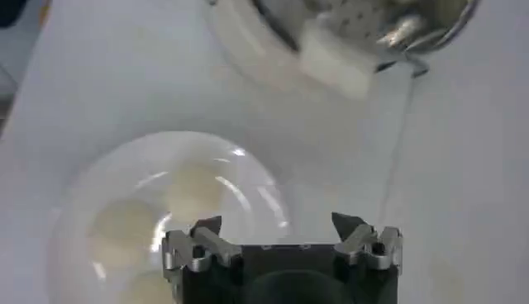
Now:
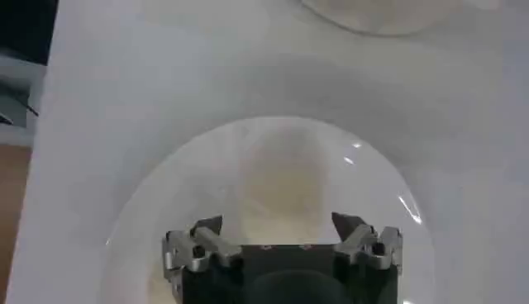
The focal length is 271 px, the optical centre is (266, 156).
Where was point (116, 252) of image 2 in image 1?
[39, 207]
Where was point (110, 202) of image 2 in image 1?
[41, 170]
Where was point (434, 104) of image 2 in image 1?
[293, 147]
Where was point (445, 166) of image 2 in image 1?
[291, 188]
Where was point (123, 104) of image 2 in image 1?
[68, 100]
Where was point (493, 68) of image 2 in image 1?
[336, 132]
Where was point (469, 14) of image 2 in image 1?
[329, 94]
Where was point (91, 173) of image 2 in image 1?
[30, 145]
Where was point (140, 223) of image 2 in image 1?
[63, 189]
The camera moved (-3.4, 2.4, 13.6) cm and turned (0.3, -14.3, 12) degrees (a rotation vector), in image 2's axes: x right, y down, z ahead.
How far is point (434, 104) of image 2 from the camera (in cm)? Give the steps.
Match in image 1: (293, 147)
Lens distortion: small
With the camera's turn undone = (293, 147) rotated by (-0.3, 14.3, -12) degrees = (362, 135)
Parallax in x = 362 - 434 = -72 px
Pixels from centre = 362 - 266 = 96 px
Depth = (focal length * move right - pixels from centre * move ahead) / parallax = (271 * (-3.4) - 96 * 13.6) / (-72) = (-921.4 - 1305.6) / (-72) = -2227 / (-72) = 30.9 cm
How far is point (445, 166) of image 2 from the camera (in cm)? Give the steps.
Match in image 1: (291, 188)
Lens distortion: small
With the camera's turn undone = (291, 188) rotated by (-0.3, 14.3, -12) degrees = (369, 178)
Parallax in x = 369 - 445 = -76 px
Pixels from centre = 369 - 266 = 103 px
Depth = (focal length * move right - pixels from centre * move ahead) / parallax = (271 * (-3.4) - 103 * 13.6) / (-76) = (-921.4 - 1400.8) / (-76) = -2322.2 / (-76) = 30.6 cm
